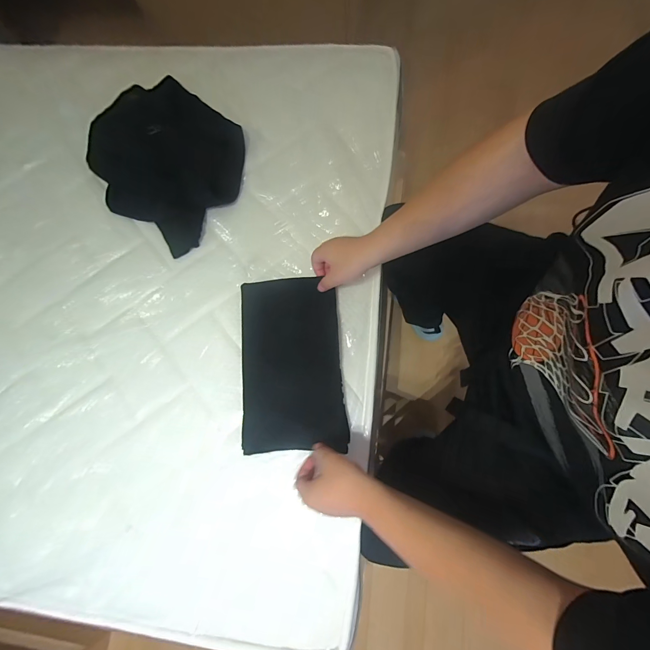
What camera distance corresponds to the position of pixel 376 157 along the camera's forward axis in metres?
0.643

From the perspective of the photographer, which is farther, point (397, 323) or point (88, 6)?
point (88, 6)

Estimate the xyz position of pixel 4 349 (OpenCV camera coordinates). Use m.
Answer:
(-0.585, 0.045, 0.603)

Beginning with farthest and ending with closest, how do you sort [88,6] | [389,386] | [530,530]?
[88,6], [389,386], [530,530]

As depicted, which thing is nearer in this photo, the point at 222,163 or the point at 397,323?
the point at 222,163

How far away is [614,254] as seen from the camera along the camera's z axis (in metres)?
0.259

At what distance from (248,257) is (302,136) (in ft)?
0.895

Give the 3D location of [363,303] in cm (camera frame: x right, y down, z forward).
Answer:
(7.3, -4.0, 59.0)

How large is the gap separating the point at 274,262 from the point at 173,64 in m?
0.515

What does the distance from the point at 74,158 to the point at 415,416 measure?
1.059 metres

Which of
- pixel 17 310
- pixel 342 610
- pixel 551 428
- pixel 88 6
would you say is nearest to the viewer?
pixel 551 428

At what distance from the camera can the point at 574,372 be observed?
0.287 metres

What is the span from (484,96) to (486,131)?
6.49 inches

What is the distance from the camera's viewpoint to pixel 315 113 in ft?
2.137

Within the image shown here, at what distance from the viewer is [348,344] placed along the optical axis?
1.865ft

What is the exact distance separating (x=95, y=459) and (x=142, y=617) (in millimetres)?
251

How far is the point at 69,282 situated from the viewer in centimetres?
62.2

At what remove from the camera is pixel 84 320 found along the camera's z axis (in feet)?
1.985

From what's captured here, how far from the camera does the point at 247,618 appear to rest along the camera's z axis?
50.0cm

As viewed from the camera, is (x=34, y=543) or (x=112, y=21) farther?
(x=112, y=21)

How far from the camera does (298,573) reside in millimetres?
525

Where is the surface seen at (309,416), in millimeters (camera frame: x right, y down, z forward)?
(-26, 157, 547)

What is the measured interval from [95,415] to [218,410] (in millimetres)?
209
